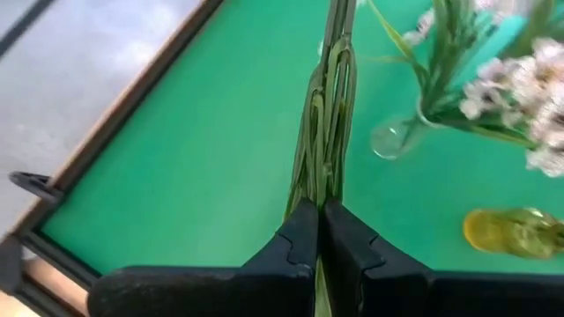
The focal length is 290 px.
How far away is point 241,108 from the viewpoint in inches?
18.30

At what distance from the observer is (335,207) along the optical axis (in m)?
0.093

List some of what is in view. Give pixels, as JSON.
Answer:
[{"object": "clear vase", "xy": [394, 137]}]

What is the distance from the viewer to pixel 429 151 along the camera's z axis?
464mm

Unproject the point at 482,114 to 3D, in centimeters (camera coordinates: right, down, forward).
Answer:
(16.1, -3.8, 23.0)

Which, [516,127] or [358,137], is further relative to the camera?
[358,137]

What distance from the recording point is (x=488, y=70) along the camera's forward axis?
215mm

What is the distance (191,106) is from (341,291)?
0.443 metres

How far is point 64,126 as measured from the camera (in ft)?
4.338

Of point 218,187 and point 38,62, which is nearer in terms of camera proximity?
point 218,187

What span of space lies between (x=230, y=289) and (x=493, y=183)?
548 mm

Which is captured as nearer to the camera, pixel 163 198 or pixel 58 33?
pixel 163 198

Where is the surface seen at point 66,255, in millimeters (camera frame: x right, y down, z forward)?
(-306, 133, 397)

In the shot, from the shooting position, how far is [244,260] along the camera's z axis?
424 millimetres

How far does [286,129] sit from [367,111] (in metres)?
0.137

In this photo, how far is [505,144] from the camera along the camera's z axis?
46.9cm

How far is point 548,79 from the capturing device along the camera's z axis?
0.188m

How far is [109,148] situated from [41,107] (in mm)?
1270
